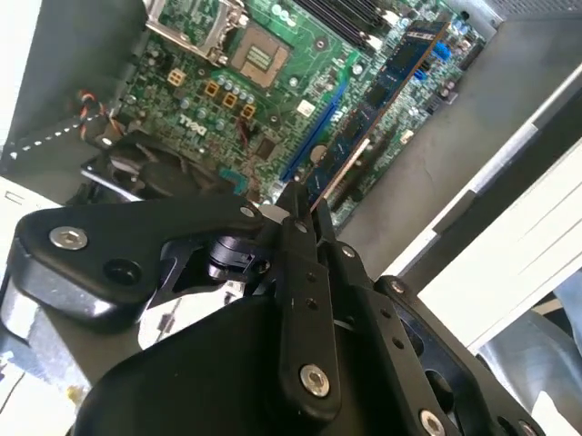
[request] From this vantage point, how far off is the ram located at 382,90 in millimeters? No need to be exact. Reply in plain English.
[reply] Looking through the camera, the ram located at 382,90 is about 141 millimetres away.
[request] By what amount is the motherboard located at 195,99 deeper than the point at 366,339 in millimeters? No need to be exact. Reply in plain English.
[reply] The range offset of the motherboard located at 195,99 beyond the point at 366,339 is 245 millimetres.
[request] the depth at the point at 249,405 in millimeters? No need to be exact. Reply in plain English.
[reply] Measured from the camera, the point at 249,405 is 62 millimetres away.
